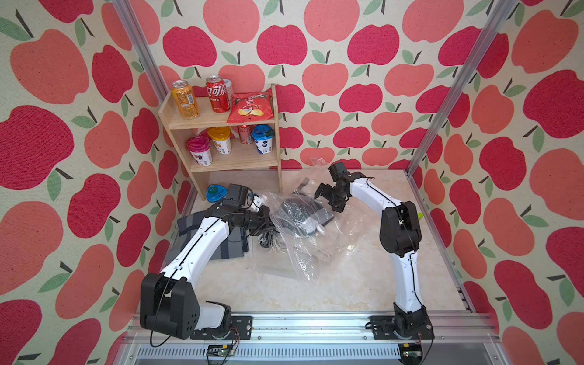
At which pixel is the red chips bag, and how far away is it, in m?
(256, 106), 0.788 m
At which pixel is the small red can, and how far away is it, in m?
(245, 131), 0.981 m
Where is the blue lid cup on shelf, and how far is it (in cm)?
(262, 135), 93.9 cm
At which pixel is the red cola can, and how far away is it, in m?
(216, 86), 0.749 m
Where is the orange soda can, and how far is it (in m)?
(186, 103), 0.751 m
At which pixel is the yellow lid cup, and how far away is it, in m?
(220, 136), 0.927 m
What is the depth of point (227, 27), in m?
0.774
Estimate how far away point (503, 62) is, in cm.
71.6
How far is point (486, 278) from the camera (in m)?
0.772
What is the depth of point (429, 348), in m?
0.693
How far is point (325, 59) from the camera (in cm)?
86.0
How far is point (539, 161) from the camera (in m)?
0.610
